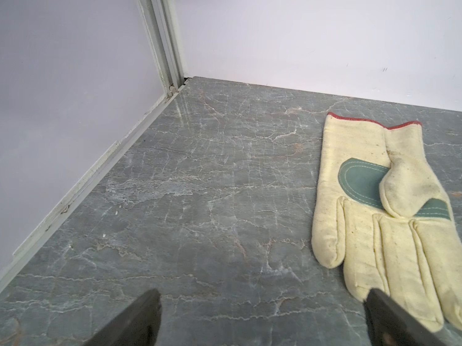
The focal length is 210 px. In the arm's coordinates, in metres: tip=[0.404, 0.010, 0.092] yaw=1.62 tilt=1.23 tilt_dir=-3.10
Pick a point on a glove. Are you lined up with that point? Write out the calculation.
Glove: at (383, 226)
Where the gripper would land if it went straight down: (255, 336)
Error right in the picture ≈ 0.120 m
Error up in the picture ≈ 0.079 m
Picture right, in the arm's axes = (cos(yaw), sin(yaw)) = (cos(1.62), sin(1.62)) = (-0.049, 0.999)
Picture up, in the arm's axes = (-sin(yaw), cos(yaw)) = (-0.999, -0.049)
Move = error right × picture right + error up × picture up = 0.120 × (-0.049, 0.999) + 0.079 × (-0.999, -0.049) = (-0.085, 0.116) m
Goal = tip + move = (0.404, 0.010) + (-0.085, 0.116) = (0.319, 0.126) m
Length of the move = √((-0.085)² + 0.116²) = 0.144 m
Lined up (within 0.02 m)? 0.144 ≥ 0.02, so no
